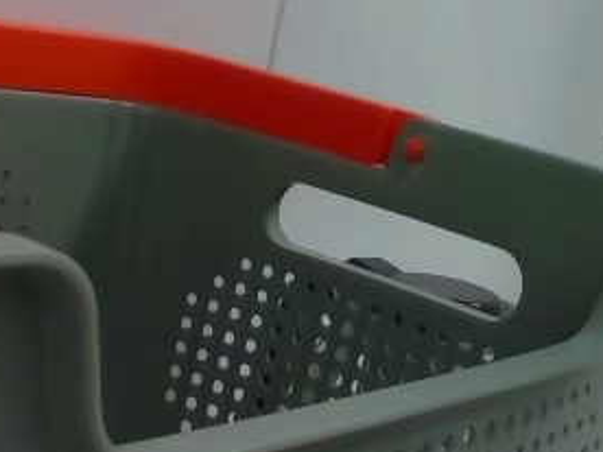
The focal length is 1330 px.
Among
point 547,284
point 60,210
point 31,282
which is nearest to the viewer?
point 31,282

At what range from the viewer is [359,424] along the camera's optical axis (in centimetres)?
25.5

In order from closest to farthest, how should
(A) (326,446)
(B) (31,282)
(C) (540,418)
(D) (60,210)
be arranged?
(B) (31,282) < (A) (326,446) < (C) (540,418) < (D) (60,210)

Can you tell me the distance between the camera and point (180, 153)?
540 mm

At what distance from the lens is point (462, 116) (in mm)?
764

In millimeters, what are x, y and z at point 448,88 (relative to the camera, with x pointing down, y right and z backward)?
(-78, 82, -743)

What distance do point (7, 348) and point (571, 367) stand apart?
0.563ft

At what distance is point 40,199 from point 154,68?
0.07m

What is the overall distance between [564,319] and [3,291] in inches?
11.37

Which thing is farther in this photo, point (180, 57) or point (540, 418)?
point (180, 57)

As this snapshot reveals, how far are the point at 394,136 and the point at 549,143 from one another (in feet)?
1.26

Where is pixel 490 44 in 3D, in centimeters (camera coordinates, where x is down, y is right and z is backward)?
(-10.6, 10.9, -76.6)

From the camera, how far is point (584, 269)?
436mm

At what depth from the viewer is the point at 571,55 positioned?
84.7 cm

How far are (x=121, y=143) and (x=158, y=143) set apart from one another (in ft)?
0.05

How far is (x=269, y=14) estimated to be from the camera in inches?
23.98

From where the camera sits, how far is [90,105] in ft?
1.72

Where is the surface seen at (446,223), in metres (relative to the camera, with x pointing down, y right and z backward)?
(-0.001, 0.052, -0.475)

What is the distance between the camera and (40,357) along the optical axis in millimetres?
194

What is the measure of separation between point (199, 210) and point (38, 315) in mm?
349

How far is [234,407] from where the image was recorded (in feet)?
1.75

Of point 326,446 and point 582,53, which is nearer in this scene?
point 326,446

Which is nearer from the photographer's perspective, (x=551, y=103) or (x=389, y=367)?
(x=389, y=367)
